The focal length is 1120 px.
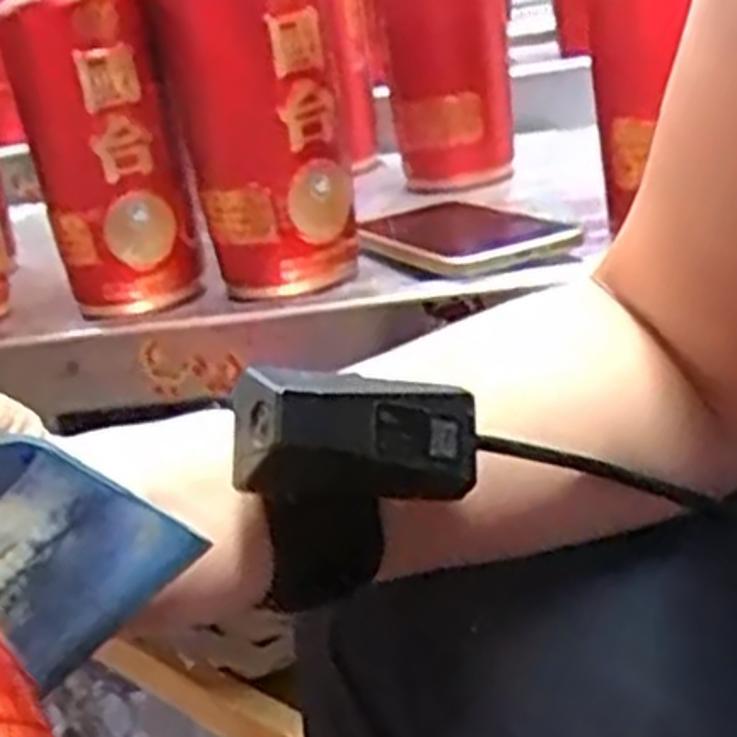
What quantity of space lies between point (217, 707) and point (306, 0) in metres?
0.383

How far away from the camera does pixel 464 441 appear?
1.041 ft

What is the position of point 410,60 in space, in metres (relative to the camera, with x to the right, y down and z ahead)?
(0.027, -0.206, 0.770)

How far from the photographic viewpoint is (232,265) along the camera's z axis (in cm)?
61.8

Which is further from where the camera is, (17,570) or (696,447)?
(696,447)

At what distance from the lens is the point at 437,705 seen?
0.381m

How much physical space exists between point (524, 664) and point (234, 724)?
12.39 inches

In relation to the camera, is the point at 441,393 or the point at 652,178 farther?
the point at 652,178

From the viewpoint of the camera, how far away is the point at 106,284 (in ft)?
1.980

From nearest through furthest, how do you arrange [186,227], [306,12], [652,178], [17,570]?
[17,570], [652,178], [306,12], [186,227]

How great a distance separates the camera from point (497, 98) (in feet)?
2.509

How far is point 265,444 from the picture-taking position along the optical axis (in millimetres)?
284

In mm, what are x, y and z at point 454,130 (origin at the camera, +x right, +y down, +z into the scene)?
(57, -158, 767)

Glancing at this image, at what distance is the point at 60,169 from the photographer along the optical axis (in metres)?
0.621

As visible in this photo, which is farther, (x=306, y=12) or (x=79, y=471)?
(x=306, y=12)

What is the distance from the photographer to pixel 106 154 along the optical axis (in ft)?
1.899

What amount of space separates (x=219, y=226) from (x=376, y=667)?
0.919 feet

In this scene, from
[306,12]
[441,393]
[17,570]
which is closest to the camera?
[17,570]

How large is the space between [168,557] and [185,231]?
354 mm

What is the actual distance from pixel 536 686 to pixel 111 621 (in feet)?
0.514

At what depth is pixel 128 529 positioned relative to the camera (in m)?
0.279

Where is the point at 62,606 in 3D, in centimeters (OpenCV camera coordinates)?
(-7.6, 5.9, 27.4)

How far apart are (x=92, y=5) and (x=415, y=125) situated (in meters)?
0.267
